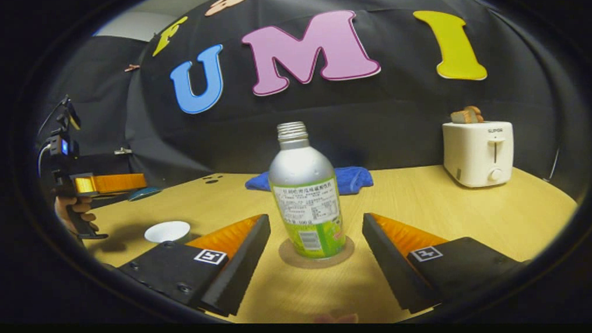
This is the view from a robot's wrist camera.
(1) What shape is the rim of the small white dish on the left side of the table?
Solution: The rim of the white dish is round.
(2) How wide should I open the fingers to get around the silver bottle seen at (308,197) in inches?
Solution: 2.7
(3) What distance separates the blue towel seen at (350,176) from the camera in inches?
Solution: 17.9
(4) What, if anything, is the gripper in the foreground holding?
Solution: The gripper does not appear to be holding anything, as its jaws are open.
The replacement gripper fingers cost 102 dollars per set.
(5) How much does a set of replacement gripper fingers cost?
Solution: A set of replacement gripper fingers costs 102 dollars.
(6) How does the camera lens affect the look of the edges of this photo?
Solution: Curved fisheye distortion with dark corners
